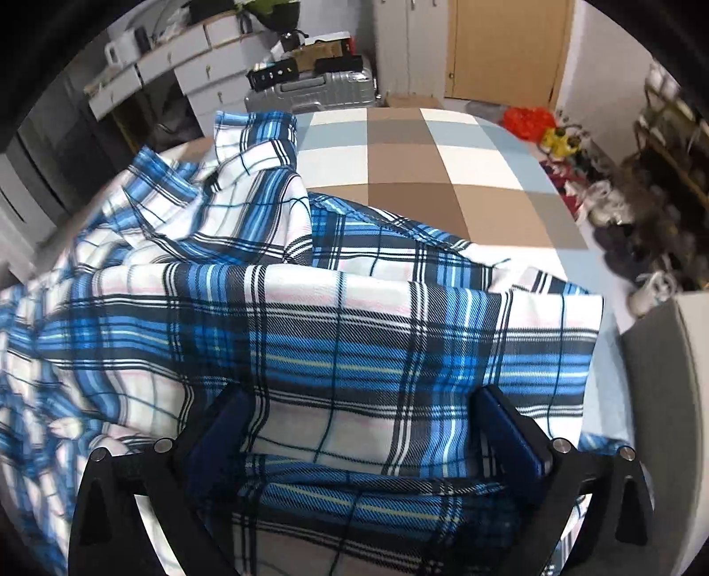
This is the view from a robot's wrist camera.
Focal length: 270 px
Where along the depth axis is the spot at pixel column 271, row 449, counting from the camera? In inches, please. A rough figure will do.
~4in
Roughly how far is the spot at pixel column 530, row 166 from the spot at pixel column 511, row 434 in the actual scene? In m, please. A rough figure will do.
~0.26m
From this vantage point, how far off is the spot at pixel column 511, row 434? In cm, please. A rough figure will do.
~7cm
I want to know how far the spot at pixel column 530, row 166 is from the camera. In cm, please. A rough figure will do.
~21cm
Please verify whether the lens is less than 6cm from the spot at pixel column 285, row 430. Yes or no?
no
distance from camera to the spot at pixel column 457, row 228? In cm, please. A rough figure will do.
~18cm
